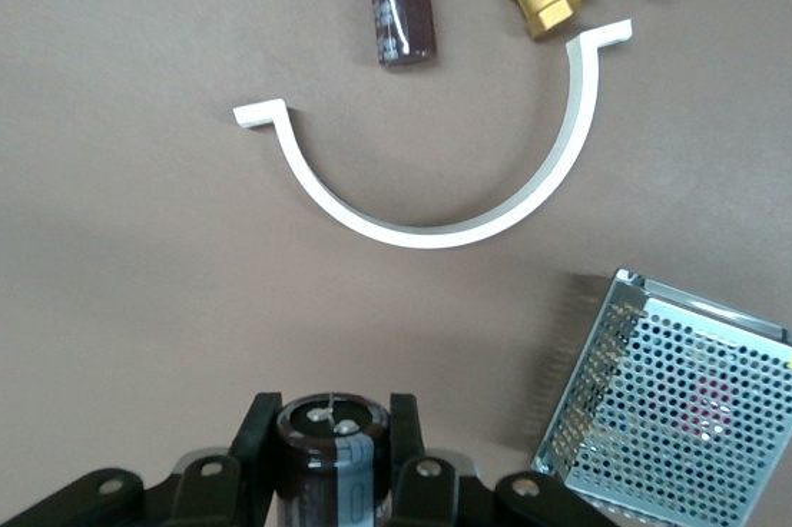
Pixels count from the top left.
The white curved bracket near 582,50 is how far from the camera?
Approx. 26.6 cm.
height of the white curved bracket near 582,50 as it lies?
Approx. 2.5 cm.
